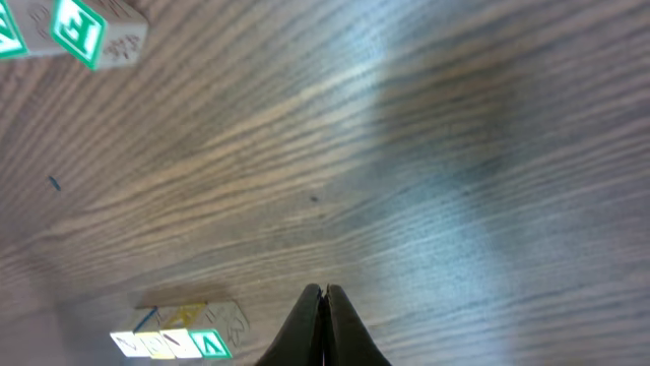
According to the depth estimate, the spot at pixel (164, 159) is 227 mm from the camera.
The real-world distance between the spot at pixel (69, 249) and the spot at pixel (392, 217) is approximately 300 mm.
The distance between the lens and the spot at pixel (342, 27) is 163 mm.
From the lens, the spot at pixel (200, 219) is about 242 mm away.
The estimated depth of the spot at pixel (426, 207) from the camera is 191 mm.
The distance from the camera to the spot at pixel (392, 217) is 199 mm.
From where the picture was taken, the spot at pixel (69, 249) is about 303 mm away.
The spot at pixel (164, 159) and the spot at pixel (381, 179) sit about 149 mm from each other.
